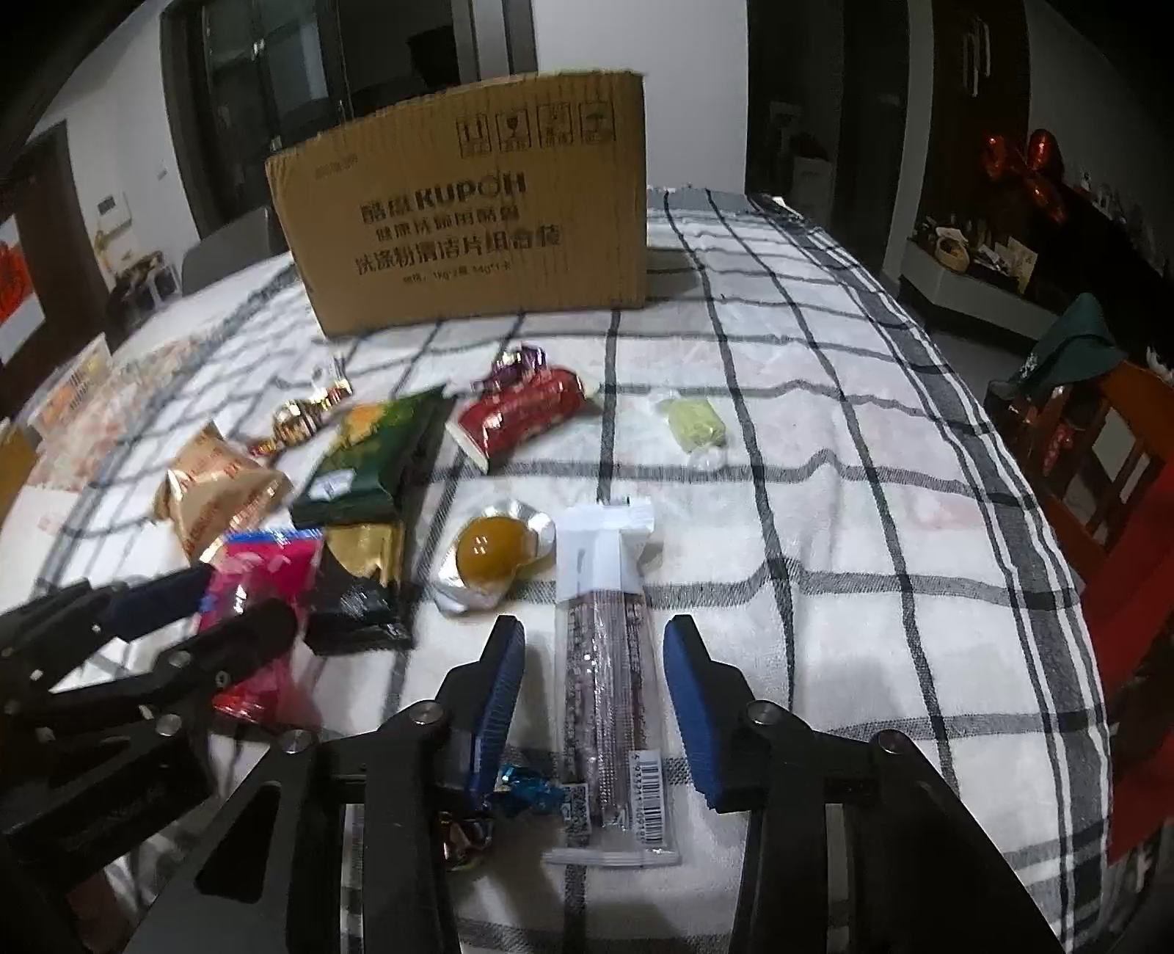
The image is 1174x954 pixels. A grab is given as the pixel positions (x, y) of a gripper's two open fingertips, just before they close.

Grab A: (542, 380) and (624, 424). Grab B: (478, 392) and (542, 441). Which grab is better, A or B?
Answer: B

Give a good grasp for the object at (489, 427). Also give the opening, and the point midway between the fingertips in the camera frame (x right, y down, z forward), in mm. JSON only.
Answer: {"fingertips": [[476, 383], [564, 445]], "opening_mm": 68, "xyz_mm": [-35, -42, 195]}

